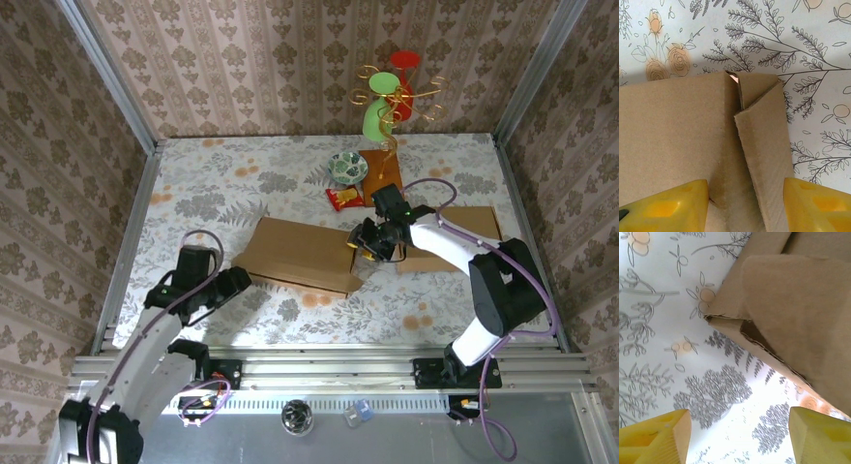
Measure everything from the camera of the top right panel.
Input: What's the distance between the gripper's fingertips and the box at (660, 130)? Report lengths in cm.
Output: 6.1
